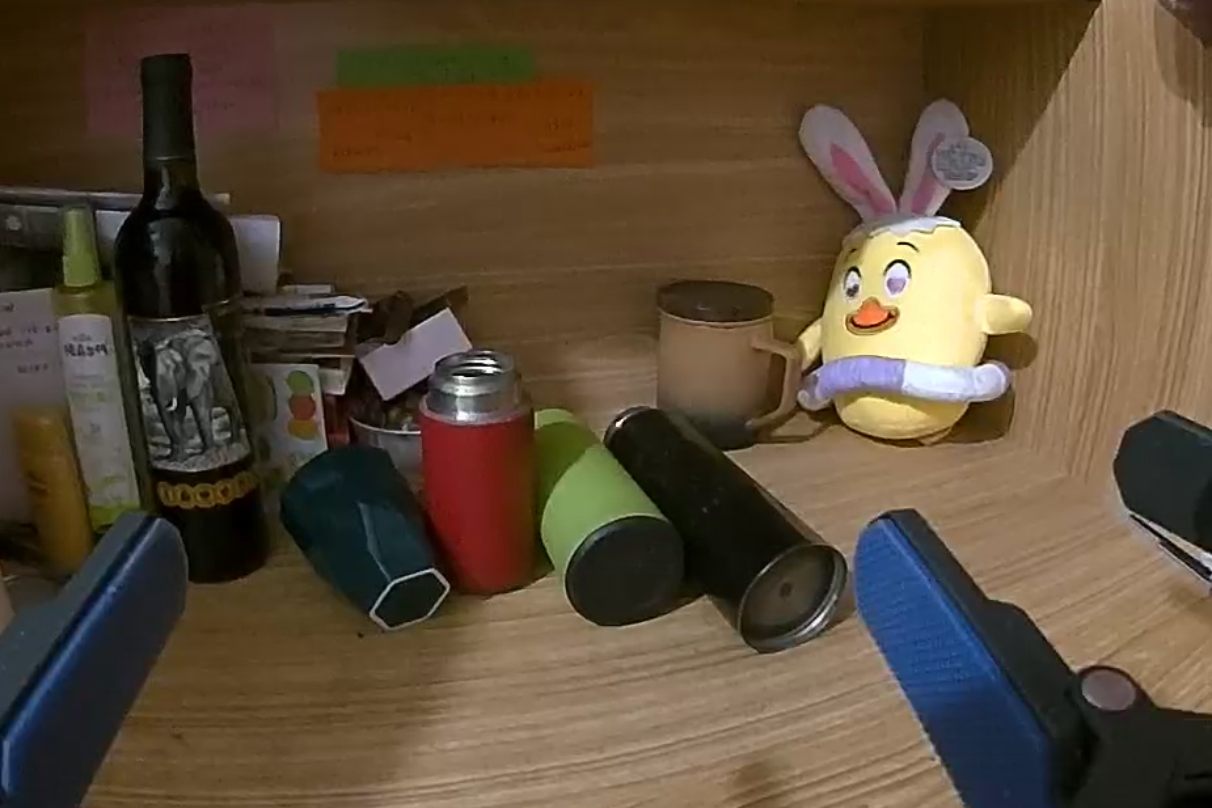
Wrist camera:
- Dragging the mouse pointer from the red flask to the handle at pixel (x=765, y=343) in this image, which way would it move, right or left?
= right
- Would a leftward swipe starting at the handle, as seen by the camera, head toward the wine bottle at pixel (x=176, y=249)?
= yes
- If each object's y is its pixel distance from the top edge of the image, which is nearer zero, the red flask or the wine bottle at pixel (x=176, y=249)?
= the wine bottle
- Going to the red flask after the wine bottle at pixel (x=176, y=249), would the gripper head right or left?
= right
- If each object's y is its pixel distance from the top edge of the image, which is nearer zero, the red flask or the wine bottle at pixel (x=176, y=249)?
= the wine bottle
